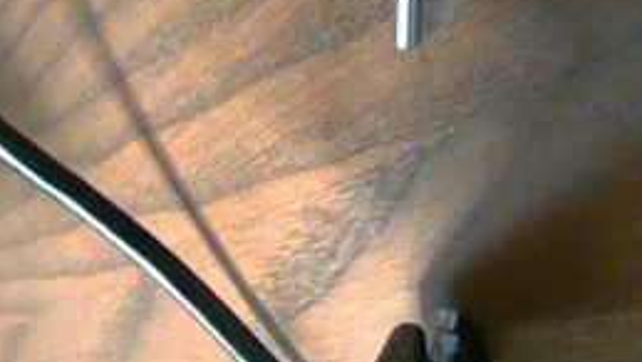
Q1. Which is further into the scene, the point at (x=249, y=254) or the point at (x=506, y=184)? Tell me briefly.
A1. The point at (x=249, y=254), I'd say.

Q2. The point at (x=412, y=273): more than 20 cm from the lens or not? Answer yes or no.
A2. no

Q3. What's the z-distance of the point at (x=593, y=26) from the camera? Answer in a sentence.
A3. The depth is 5.9 cm.

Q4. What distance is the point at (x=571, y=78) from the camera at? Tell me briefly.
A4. About 6.3 cm.

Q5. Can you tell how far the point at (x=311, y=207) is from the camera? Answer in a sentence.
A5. It's about 10.2 cm away.

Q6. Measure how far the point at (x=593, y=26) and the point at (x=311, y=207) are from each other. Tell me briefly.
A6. Straight line: 5.1 cm.

